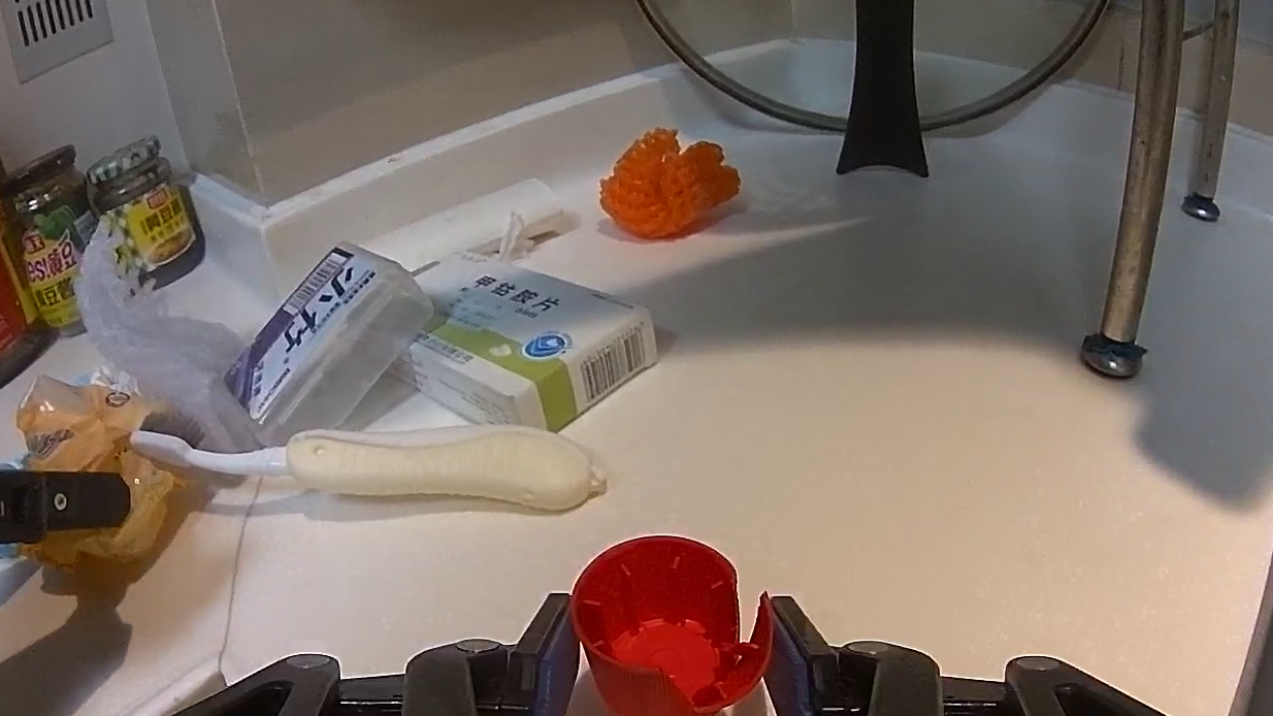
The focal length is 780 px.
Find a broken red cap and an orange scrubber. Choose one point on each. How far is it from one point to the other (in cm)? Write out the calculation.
Broken red cap: at (657, 624), depth ≈ 14.6 cm
Orange scrubber: at (665, 186), depth ≈ 39.2 cm
Offset across the image ≈ 16.5 cm
Depth offset = 39.2 - 14.6 = 24.6 cm
Straight-line distance = √(offset across the image² + depth offset²) = √(16.5² + 24.6²) = 29.6 cm
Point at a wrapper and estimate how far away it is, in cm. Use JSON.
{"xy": [104, 437], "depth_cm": 22.4}
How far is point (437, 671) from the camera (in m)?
0.09
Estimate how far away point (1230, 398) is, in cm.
26.3
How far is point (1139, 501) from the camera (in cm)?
22.6
